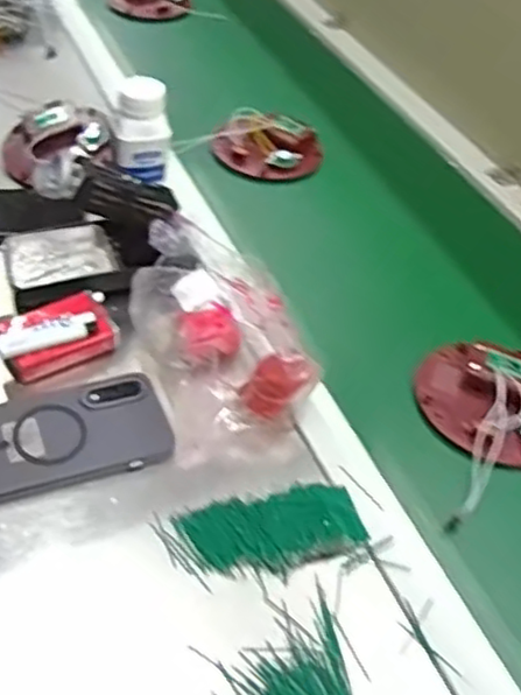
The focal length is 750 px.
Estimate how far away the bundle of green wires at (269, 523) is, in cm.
51.5
